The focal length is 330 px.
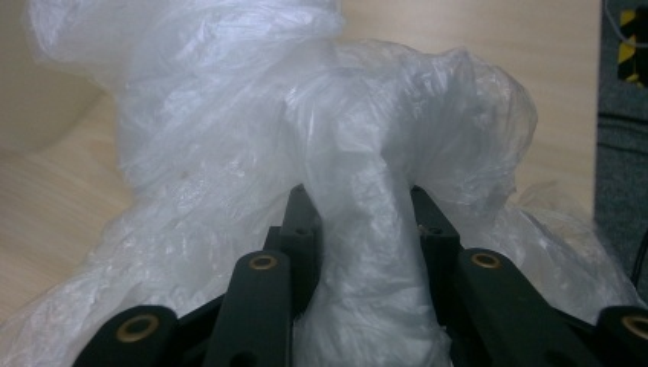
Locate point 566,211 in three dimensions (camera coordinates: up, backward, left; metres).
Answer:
(-0.014, -0.158, -0.116)

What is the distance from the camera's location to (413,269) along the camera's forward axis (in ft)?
0.242

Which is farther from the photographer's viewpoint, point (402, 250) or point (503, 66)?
point (503, 66)

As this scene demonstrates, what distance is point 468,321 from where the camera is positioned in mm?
63

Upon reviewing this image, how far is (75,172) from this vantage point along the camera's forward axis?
0.197 meters

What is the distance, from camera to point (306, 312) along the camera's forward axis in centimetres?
7.8

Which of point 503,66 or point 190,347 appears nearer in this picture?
point 190,347

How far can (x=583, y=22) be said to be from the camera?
0.216 meters

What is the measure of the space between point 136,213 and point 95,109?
10.0cm

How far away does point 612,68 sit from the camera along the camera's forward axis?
102.0 centimetres

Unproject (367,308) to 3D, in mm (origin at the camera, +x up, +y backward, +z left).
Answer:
(-28, -74, -10)

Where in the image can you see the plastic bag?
(359, 190)

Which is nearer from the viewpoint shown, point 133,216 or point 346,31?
point 133,216

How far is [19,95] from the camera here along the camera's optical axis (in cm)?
18.2

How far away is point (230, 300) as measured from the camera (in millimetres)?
59

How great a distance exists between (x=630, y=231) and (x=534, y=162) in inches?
35.64

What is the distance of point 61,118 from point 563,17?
331 mm
